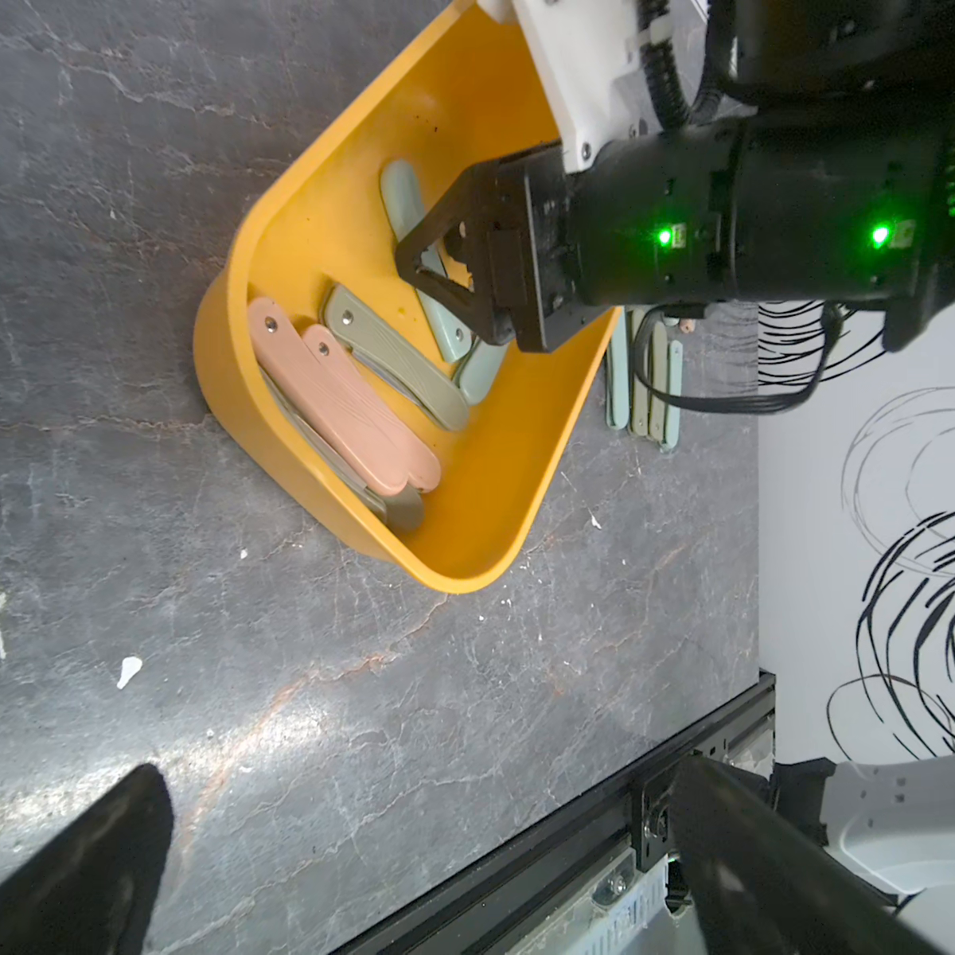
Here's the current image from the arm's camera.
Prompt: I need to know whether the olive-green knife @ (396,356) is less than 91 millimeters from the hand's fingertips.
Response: no

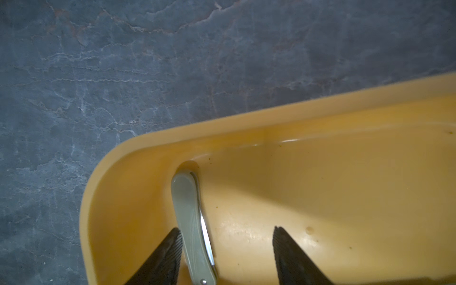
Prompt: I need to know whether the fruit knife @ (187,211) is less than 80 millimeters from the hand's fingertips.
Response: yes

